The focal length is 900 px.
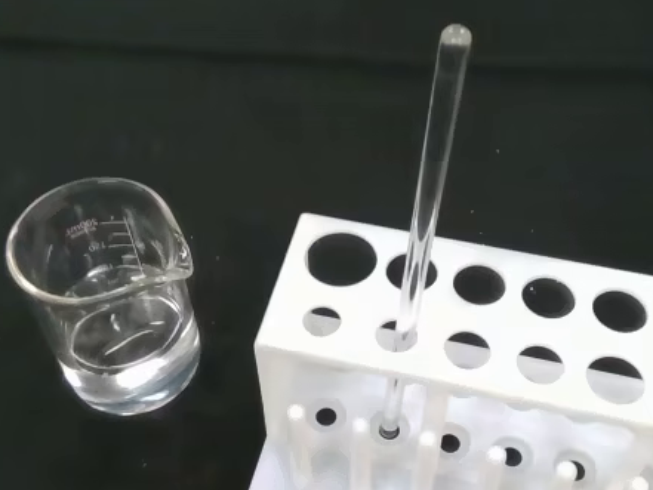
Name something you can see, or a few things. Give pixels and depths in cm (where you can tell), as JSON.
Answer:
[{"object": "beaker", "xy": [107, 298]}, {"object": "white test tube rack", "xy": [538, 397], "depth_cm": 33.6}, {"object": "glass rod", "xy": [427, 194]}]

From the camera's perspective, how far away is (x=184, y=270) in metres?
0.38

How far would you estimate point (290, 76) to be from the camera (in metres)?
0.58

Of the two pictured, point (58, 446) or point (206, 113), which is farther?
point (206, 113)

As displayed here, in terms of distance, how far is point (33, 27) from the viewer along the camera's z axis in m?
0.61

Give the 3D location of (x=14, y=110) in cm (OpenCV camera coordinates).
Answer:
(-19.0, -8.2, 56.3)

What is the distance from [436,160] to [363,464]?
0.17 m

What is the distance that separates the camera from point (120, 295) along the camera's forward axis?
35.9 cm

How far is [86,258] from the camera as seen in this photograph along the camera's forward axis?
0.43 meters

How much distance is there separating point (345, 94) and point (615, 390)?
0.29m

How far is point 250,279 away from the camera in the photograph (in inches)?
18.96

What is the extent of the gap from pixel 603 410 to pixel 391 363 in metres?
0.08

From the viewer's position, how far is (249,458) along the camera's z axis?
0.42 metres

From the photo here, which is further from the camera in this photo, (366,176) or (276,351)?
(366,176)

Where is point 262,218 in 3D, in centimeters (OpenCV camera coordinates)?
(-3.6, -1.5, 50.7)

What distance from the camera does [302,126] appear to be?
551 mm

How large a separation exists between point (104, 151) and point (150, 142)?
0.088 feet

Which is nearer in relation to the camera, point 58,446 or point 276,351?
point 276,351
